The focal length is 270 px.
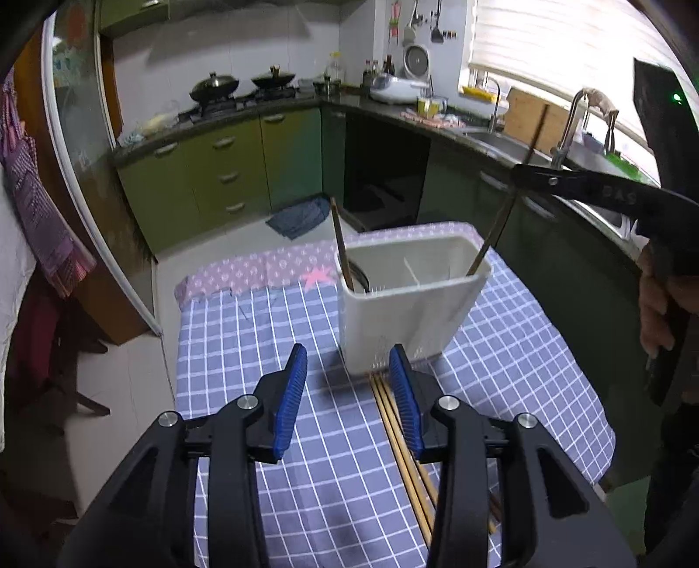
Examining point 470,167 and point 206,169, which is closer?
point 470,167

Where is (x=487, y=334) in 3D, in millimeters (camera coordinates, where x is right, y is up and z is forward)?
(212, -73, 364)

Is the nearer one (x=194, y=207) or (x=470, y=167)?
(x=470, y=167)

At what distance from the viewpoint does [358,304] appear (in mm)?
208

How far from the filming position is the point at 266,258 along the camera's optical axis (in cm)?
46.0

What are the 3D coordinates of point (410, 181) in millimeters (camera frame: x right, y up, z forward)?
(284, 468, 1115)

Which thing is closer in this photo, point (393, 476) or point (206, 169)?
point (393, 476)

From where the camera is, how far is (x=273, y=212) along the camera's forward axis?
1.784 meters

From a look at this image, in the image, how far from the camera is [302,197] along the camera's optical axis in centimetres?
184.2

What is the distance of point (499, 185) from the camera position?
28.91 inches

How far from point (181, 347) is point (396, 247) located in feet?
1.068

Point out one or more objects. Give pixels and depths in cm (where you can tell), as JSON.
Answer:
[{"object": "glass door", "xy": [74, 131]}, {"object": "brown chopstick", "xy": [340, 249]}, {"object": "sink counter", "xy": [568, 166]}, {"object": "blue rag", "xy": [301, 216], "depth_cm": 180.2}, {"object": "white utensil holder", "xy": [410, 301], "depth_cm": 21.9}, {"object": "blue checked tablecloth", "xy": [271, 349], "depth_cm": 34.3}]

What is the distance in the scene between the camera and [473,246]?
0.252 meters

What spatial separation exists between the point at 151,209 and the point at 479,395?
67.49 inches

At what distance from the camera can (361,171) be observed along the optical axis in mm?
1395

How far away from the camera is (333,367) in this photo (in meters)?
0.328

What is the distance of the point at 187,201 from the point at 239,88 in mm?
944

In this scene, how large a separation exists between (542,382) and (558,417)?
0.207ft
